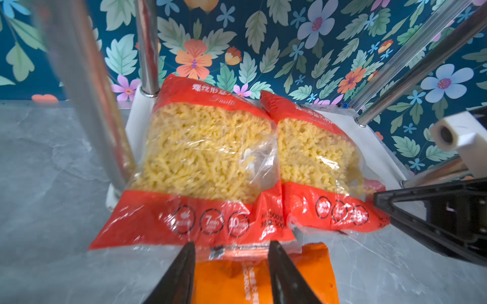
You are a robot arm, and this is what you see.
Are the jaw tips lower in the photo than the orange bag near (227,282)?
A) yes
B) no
B)
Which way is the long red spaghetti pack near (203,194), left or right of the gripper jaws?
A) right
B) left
B)
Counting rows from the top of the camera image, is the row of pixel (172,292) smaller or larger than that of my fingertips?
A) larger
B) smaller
A)
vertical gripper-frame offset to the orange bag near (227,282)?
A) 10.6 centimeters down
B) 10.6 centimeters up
A)
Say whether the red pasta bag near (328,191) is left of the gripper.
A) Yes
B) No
B)
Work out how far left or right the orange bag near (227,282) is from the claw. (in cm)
0.9 centimeters to the left
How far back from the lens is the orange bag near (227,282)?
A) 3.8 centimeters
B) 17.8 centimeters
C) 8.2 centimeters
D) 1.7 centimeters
B)
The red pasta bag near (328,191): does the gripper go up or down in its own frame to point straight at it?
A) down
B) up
A)
